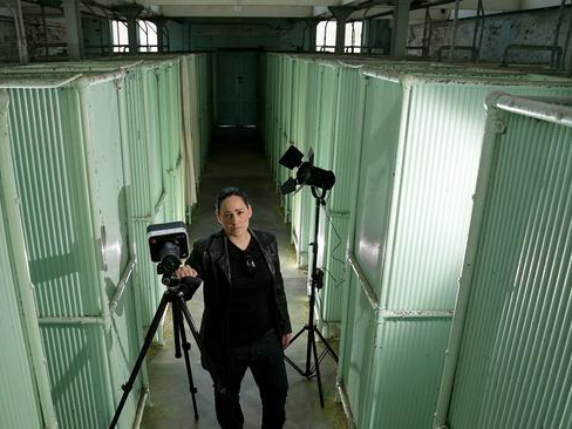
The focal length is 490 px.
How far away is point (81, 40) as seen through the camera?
21.0ft

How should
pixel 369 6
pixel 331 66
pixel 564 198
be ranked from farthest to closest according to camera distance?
pixel 369 6 > pixel 331 66 > pixel 564 198

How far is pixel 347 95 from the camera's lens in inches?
150

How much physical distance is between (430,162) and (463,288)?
86 centimetres

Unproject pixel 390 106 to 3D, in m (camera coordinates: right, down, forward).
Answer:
(0.57, -0.59, 2.70)

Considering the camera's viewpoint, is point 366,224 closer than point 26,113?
No

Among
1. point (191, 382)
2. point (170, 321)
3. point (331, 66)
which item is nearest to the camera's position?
point (191, 382)

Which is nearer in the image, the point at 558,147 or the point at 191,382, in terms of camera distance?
the point at 558,147

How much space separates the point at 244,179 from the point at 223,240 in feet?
25.5

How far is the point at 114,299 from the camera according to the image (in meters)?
2.89

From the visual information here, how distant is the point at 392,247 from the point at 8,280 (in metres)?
1.90

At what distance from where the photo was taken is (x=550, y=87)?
97.9 inches

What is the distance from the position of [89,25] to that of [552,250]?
1680cm

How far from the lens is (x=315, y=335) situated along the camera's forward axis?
4.88m

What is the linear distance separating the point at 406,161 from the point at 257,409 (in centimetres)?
237

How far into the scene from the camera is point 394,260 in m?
2.75

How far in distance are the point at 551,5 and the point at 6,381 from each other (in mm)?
9583

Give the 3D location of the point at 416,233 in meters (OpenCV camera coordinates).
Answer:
(0.70, 0.10, 2.71)

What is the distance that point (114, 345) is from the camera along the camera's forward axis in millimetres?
2940

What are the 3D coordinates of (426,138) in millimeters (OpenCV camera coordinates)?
(708, -384, 2546)

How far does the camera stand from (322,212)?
496 cm

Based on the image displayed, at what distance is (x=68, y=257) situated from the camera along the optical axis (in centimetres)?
256
